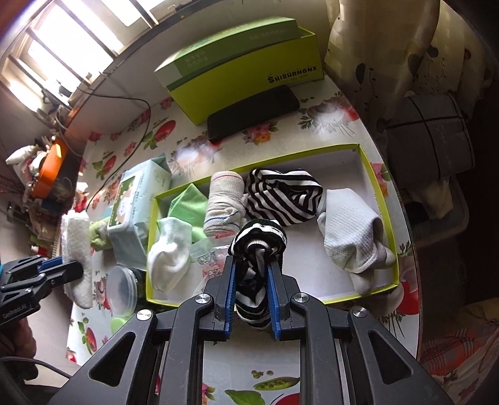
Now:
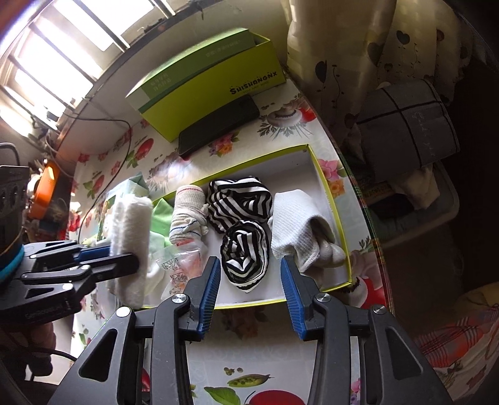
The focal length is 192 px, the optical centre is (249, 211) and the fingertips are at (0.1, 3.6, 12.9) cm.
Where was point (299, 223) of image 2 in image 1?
[362, 223]
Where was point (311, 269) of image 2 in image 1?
[365, 270]
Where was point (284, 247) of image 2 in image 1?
[345, 246]
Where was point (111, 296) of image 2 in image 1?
[123, 288]
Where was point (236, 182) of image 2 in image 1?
[285, 173]
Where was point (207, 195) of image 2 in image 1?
[247, 185]
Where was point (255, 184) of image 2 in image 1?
[307, 178]
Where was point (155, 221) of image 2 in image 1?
[182, 208]
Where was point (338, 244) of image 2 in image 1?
[388, 247]
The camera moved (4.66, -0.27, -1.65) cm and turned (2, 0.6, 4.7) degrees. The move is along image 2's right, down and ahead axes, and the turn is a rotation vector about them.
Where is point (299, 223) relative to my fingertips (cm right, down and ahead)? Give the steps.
Same point in image 1: (362, 223)
Lens distortion: too large to triangulate
Estimated depth ≈ 14.5 cm
Right of the camera = (x - centre x) × depth / focal length = (299 - 249) × 14.5 / 192 = 3.8 cm
Down from the camera = (y - centre y) × depth / focal length = (223 - 211) × 14.5 / 192 = 0.9 cm
Offset = (right, down, depth) - fingertips = (3.8, 0.9, 14.5) - (0.1, 3.6, 12.9) = (3.7, -2.7, 1.6) cm
Is that point where the fingertips would close? no
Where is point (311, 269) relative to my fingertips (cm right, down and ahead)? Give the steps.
Same point in image 1: (365, 270)
Lens distortion: too large to triangulate
Estimated depth ≈ 14.8 cm
Right of the camera ≈ 5.1 cm
Down from the camera ≈ 4.8 cm
Offset = (right, down, depth) - fingertips = (5.1, 4.8, 14.8) - (0.1, 3.6, 12.9) = (5.0, 1.2, 1.9) cm
Is that point where the fingertips would close? no
